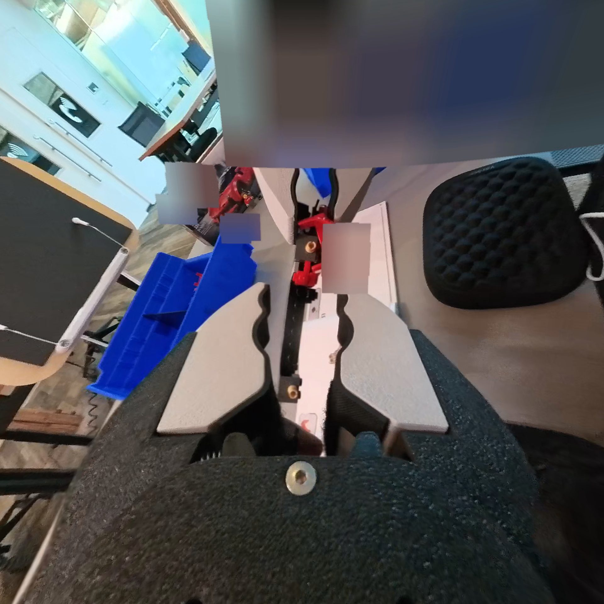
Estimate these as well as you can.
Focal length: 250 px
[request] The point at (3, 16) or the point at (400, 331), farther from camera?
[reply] The point at (3, 16) is more distant.
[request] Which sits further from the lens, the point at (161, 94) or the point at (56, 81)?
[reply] The point at (161, 94), by depth.
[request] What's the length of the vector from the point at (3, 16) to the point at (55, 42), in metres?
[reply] approx 0.50 metres
